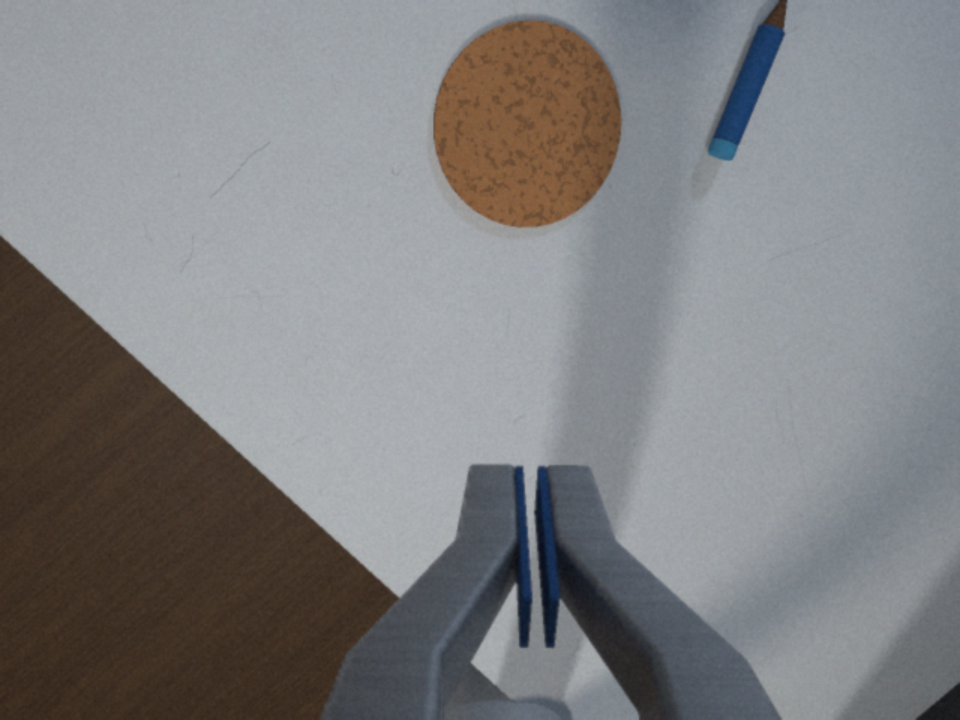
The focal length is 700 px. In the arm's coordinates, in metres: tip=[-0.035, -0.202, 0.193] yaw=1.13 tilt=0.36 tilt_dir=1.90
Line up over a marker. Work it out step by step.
Marker: pixel (749, 84)
Where the gripper would land: (374, 263)
Gap right in the picture: about 0.200 m
Gap up in the picture: about 0.091 m
Picture right, in the arm's axes = (cos(yaw), sin(yaw)) = (cos(1.13), sin(1.13)) = (0.427, 0.904)
Picture up, in the arm's axes = (-sin(yaw), cos(yaw)) = (-0.904, 0.427)
Move = gap right * picture right + gap up * picture up = 0.200 * (0.427, 0.904) + 0.091 * (-0.904, 0.427) = (0.003, 0.220) m
Target = tip + move = (-0.035, -0.202) + (0.003, 0.220) = (-0.032, 0.018) m
Distance to move = sqrt(0.003^2 + 0.220^2) = 0.220 m
Lined up before moving (within 0.02 m)? 0.220 >= 0.02, so no
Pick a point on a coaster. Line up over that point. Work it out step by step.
Coaster: pixel (527, 123)
Where the gripper would land: (374, 263)
Gap right in the picture: about 0.080 m
Gap up in the picture: about 0.070 m
Picture right, in the arm's axes = (cos(yaw), sin(yaw)) = (cos(1.13), sin(1.13)) = (0.427, 0.904)
Picture up, in the arm's axes = (-sin(yaw), cos(yaw)) = (-0.904, 0.427)
Move = gap right * picture right + gap up * picture up = 0.080 * (0.427, 0.904) + 0.070 * (-0.904, 0.427) = (-0.029, 0.102) m
Target = tip + move = (-0.035, -0.202) + (-0.029, 0.102) = (-0.064, -0.100) m
Distance to move = sqrt((-0.029)^2 + 0.102^2) = 0.106 m
Lined up before moving (within 0.02 m)? 0.106 >= 0.02, so no
